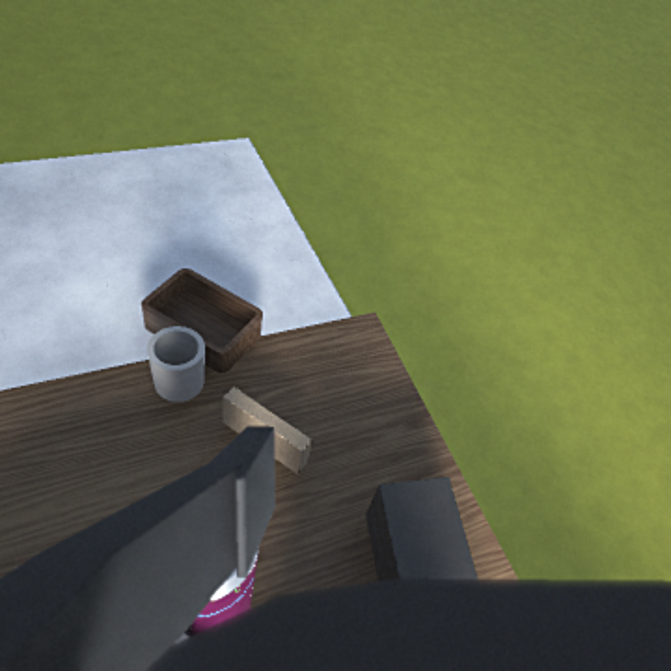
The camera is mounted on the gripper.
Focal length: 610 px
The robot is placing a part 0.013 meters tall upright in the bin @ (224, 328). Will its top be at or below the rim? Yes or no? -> yes
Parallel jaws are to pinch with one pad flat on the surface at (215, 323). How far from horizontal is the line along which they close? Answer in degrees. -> 90 deg
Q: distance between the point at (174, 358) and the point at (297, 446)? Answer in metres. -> 0.134 meters
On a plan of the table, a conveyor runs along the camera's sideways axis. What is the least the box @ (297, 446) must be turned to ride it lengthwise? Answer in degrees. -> 34 deg
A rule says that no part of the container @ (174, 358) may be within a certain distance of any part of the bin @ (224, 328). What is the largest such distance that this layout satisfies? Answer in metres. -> 0.005 meters
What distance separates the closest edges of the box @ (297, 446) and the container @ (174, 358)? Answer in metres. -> 0.030 meters
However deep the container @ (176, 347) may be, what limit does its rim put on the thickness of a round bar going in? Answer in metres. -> 0.032 meters
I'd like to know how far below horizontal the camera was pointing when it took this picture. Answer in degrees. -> 51 deg
